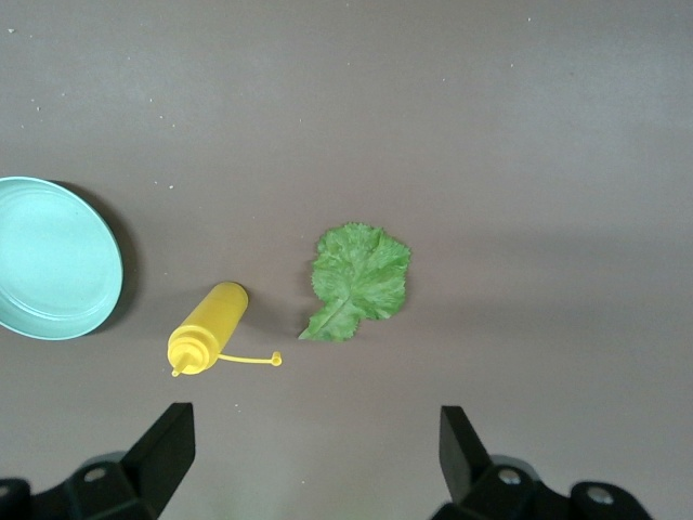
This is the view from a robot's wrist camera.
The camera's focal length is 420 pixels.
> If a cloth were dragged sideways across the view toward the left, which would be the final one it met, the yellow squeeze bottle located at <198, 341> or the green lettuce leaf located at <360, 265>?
The yellow squeeze bottle.
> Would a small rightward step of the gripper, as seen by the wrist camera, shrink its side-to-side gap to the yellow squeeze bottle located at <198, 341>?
No.
